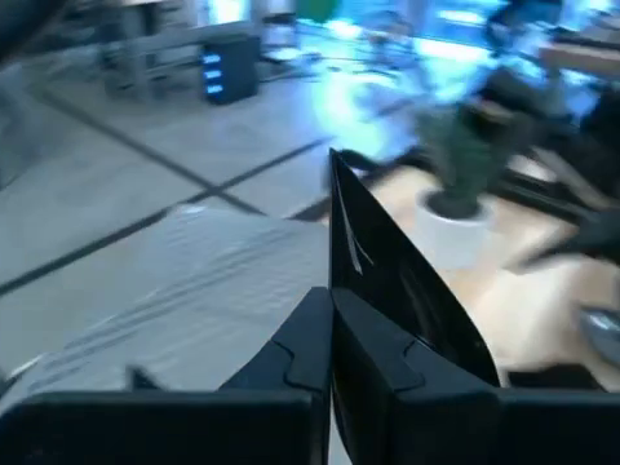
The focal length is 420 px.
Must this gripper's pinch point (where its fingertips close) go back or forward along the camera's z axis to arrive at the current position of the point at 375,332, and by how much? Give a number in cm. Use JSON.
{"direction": "back", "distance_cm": 3.0}

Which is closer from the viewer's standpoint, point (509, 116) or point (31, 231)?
point (509, 116)

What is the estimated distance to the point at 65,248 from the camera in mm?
2006

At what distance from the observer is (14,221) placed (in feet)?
7.178

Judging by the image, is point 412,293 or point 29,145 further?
point 29,145

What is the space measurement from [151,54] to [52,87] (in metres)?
1.253

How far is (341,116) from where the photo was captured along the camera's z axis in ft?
11.751

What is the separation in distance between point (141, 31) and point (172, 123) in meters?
0.790

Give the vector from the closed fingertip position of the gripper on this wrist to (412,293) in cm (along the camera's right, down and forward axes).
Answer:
(2.5, -0.2, 1.7)

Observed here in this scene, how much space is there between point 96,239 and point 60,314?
1.748 ft

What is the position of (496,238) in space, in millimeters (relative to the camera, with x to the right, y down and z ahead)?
(271, 9, 619)

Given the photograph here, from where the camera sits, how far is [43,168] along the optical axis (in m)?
2.693

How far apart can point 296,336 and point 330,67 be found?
4955 millimetres

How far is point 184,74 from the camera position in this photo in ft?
13.258

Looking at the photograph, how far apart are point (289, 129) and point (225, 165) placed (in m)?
0.786

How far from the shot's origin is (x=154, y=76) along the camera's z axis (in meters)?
3.739

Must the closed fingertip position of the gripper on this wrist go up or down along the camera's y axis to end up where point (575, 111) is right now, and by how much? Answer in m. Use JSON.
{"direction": "up", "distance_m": 0.104}

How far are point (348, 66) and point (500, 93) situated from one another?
4666mm

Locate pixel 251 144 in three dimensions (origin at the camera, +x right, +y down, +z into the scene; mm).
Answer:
(-440, -657, 3103)

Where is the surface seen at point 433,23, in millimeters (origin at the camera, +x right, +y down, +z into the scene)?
(1262, -2143, 4346)

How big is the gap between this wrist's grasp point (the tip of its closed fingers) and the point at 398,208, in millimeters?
589

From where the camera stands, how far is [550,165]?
31.0cm

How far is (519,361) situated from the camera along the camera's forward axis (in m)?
0.439

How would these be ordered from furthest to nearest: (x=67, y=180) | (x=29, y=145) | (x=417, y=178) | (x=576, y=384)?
(x=29, y=145)
(x=67, y=180)
(x=417, y=178)
(x=576, y=384)

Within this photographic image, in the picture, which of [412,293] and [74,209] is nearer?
[412,293]

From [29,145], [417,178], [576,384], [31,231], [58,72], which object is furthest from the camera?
[58,72]

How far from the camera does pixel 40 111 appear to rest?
349.5cm
